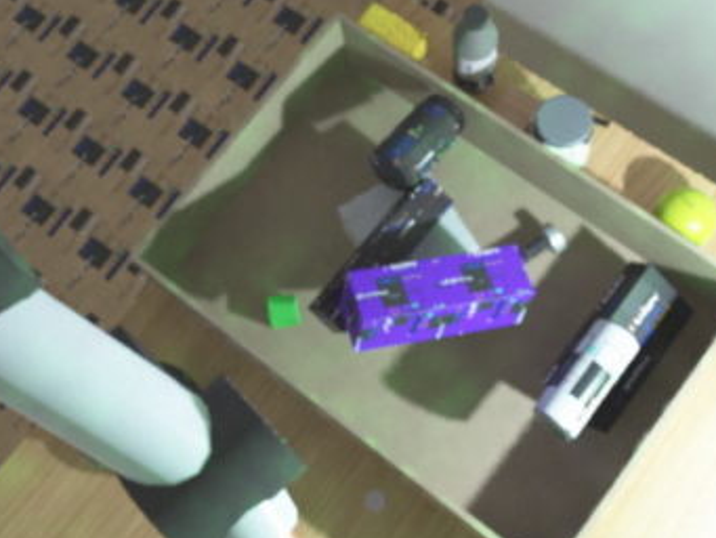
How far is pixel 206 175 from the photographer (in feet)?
4.418

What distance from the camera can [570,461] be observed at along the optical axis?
1325 mm

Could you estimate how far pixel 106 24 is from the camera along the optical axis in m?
2.637

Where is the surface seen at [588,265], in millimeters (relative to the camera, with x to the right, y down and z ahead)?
(285, -4, 1390)

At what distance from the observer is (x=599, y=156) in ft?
4.704

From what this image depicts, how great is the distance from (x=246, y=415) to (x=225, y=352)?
532 millimetres

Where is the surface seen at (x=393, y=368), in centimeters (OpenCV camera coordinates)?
(4.4, 12.1, 137.4)

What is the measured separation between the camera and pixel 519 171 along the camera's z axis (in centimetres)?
141.6

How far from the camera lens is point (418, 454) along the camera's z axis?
4.402 feet

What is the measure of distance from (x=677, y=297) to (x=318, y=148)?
490 mm

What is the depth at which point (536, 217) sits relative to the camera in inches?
55.68

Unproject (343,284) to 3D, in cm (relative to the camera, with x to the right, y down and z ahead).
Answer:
(-1.7, 1.8, 126.8)

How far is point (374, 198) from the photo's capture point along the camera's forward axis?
1.368 m

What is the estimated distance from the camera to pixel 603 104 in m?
2.001

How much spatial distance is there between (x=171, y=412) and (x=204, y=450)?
4.2 cm
